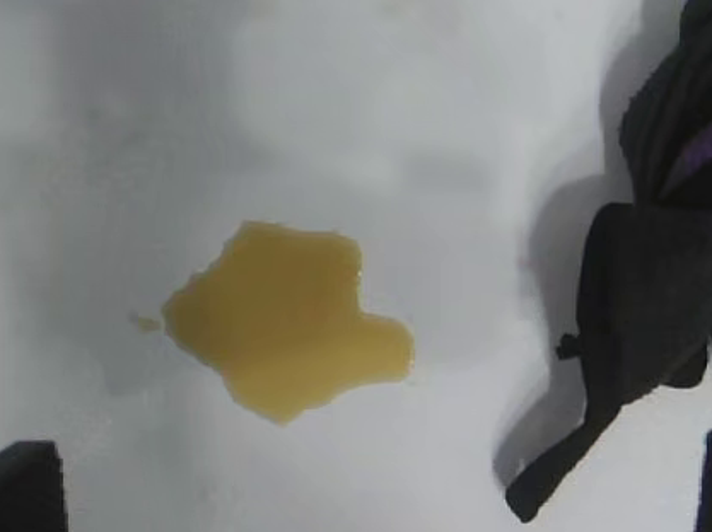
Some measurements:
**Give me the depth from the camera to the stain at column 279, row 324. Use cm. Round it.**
27 centimeters

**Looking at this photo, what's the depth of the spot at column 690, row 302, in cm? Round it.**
20 centimeters

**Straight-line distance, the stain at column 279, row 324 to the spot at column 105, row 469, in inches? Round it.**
3 inches

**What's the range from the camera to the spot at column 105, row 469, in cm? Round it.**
29 centimeters

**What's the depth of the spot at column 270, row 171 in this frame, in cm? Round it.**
26 centimeters

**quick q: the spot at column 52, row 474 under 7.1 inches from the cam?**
yes

